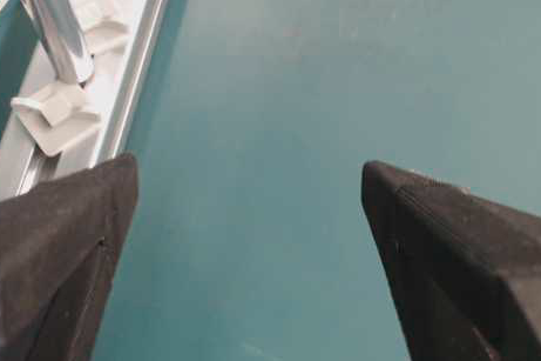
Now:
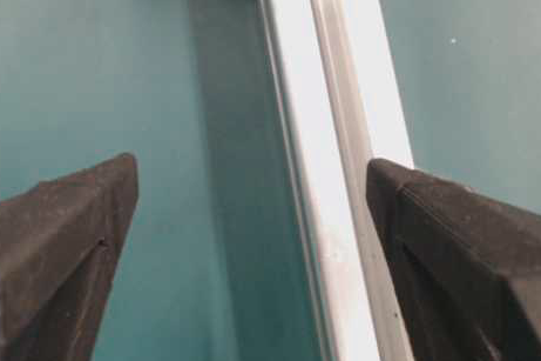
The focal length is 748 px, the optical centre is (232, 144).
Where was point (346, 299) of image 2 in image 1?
out of view
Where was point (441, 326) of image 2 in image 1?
on the gripper
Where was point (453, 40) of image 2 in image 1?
out of view
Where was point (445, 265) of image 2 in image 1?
on the gripper
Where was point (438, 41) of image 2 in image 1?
out of view
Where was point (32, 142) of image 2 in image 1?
out of view
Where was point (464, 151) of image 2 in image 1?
out of view
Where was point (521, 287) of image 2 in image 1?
on the gripper
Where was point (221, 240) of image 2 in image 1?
out of view
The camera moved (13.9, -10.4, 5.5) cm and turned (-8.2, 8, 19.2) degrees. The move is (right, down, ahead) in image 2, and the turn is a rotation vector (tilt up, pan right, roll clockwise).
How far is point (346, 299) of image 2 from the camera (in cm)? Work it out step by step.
In image 1: out of view, so can't triangulate
Depth by eye ≈ 18.0 cm
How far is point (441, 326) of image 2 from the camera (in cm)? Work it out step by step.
In image 1: it moves with the camera, so can't triangulate
Depth by eye ≈ 12.8 cm
